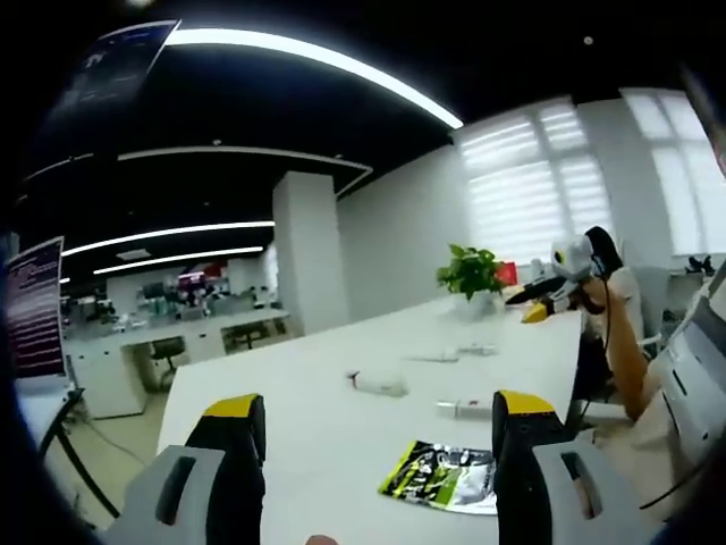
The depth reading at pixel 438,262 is 2.85 m.
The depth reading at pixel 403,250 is 3.21 m.
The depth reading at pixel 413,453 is 0.29 m.
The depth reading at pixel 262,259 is 5.20 m.
